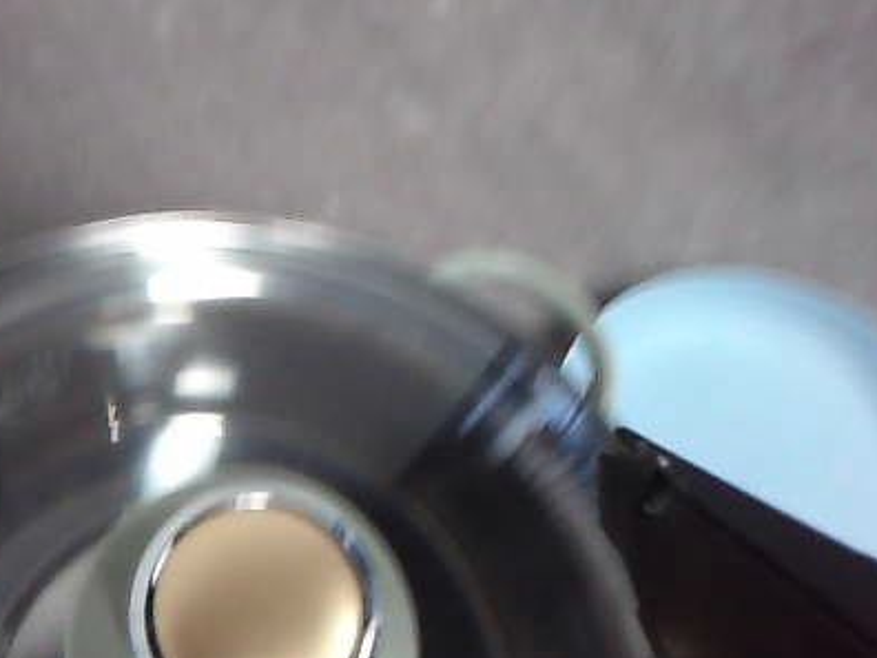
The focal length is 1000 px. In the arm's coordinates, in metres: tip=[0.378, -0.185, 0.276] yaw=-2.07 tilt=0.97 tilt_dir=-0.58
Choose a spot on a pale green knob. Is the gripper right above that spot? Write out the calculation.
Pale green knob: pixel (253, 628)
Going straight down, the gripper lands at: (262, 654)
Gap right in the picture ~ -0.001 m
Gap up in the picture ~ 0.004 m
Picture right, in the arm's axes = (cos(yaw), sin(yaw)) = (cos(-2.07), sin(-2.07)) = (-0.479, -0.878)
Picture up, in the arm's axes = (-sin(yaw), cos(yaw)) = (0.878, -0.479)
Move = gap right * picture right + gap up * picture up = -0.001 * (-0.479, -0.878) + 0.004 * (0.878, -0.479) = (0.004, -0.001) m
New position = tip + move = (0.378, -0.185) + (0.004, -0.001) = (0.382, -0.186) m
Distance to move = sqrt(0.004**2 + (-0.001)**2) = 0.004 m
Lined up (within 0.02 m)? 0.004 < 0.02, so yes
